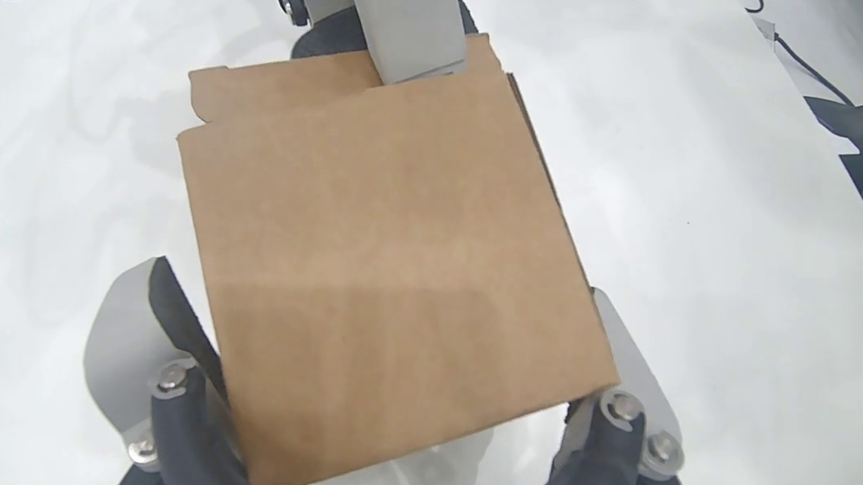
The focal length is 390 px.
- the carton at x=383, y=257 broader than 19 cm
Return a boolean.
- False
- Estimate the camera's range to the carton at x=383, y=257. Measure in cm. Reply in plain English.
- The carton at x=383, y=257 lies at roughly 8.4 cm from the camera.
